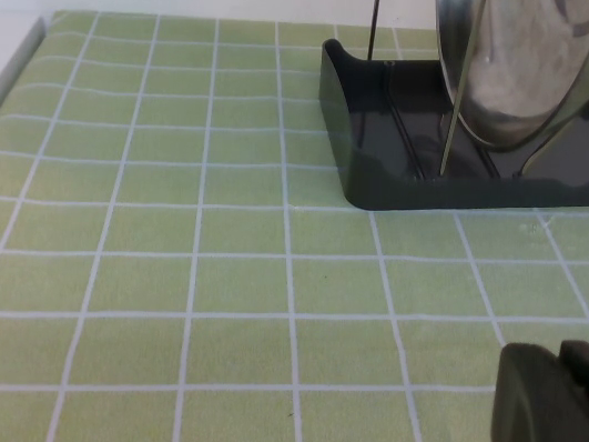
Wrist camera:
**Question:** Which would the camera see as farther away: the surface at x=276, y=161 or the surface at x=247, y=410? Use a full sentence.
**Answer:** Of the two, the surface at x=276, y=161 and the surface at x=247, y=410, the farther is the surface at x=276, y=161.

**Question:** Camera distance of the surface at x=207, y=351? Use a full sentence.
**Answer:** From the lens, the surface at x=207, y=351 is about 30.1 cm away.

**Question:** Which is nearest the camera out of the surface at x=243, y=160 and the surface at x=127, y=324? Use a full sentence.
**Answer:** Comparing the surface at x=243, y=160 with the surface at x=127, y=324, the nearer to the camera is the surface at x=127, y=324.

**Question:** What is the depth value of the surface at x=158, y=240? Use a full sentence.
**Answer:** From the lens, the surface at x=158, y=240 is about 35.4 cm away.

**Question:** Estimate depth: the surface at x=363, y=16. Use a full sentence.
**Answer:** The distance from the camera to the surface at x=363, y=16 is 56.4 cm.

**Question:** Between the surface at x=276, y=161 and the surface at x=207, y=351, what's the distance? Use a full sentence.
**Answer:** Measured in 3D, the distance from the surface at x=276, y=161 to the surface at x=207, y=351 is 15.0 cm.

